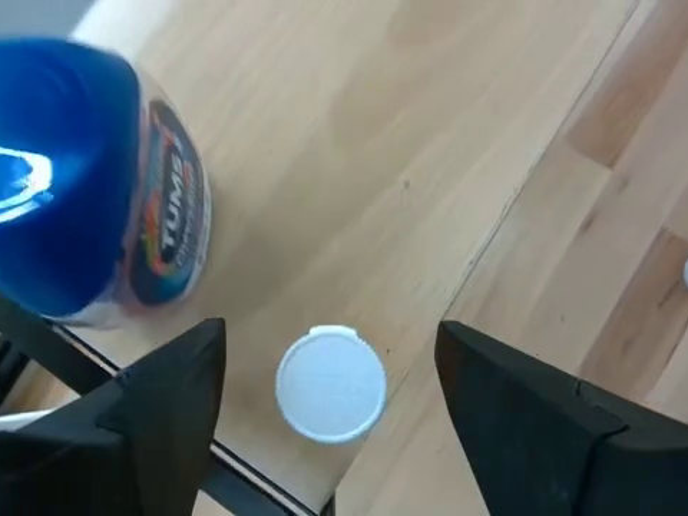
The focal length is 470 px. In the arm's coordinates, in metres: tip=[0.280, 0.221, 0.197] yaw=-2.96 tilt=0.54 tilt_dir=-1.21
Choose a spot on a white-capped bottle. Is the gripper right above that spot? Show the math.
White-capped bottle: pixel (331, 383)
Spot straight below the gripper: (341, 342)
Gap right in the image ≈ -0.002 m
Gap up in the image ≈ -0.010 m
Image right, in the arm's axes = (cos(yaw), sin(yaw)) = (cos(-2.96), sin(-2.96)) = (-0.984, -0.181)
Image up, in the arm's axes = (-sin(yaw), cos(yaw)) = (0.181, -0.984)
Move = gap right * image right + gap up * image up = -0.002 * (-0.984, -0.181) + (-0.010) * (0.181, -0.984) = (0.000, 0.010) m
Goal = tip + move = (0.280, 0.221) + (0.000, 0.010) = (0.280, 0.231) m
Distance to move = sqrt(0.000^2 + 0.010^2) = 0.010 m
Lined up (within 0.02 m)? 0.010 < 0.02, so yes
